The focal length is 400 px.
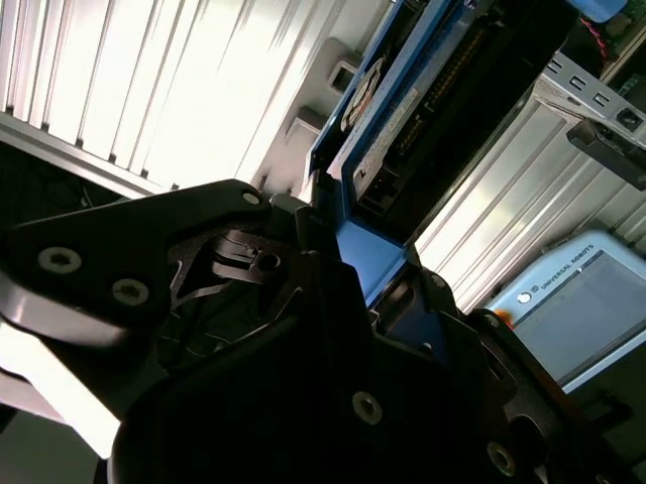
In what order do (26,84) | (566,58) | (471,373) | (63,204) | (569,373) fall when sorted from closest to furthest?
(471,373)
(566,58)
(26,84)
(569,373)
(63,204)

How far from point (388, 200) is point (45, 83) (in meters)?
0.475

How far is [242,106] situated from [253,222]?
1.237 ft

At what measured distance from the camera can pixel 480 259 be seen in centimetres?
54.4

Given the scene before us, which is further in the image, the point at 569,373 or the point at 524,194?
the point at 569,373

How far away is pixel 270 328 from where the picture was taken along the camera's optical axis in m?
0.082

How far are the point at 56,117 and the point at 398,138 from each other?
18.88 inches

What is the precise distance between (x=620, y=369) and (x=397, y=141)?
2308mm

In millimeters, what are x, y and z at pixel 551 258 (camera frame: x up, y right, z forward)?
(-24, 289, 499)

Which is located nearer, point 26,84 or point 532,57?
point 532,57

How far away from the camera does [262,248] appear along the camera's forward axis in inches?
4.30

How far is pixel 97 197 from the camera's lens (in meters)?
1.414

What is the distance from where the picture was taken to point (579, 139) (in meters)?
0.317

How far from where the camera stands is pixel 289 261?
11.5 centimetres

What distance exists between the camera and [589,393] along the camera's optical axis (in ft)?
6.423

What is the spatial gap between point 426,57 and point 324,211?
0.060m

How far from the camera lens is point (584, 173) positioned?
18.87 inches

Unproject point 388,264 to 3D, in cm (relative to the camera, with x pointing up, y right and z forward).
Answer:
(-0.8, 2.2, 13.6)

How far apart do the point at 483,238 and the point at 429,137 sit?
44.6 centimetres

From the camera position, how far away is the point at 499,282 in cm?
56.2

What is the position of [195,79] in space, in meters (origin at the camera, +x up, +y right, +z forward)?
(0.175, -0.138, 0.432)

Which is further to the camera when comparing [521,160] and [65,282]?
[521,160]

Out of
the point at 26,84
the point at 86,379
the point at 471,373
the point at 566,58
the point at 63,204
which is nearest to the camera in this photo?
the point at 86,379
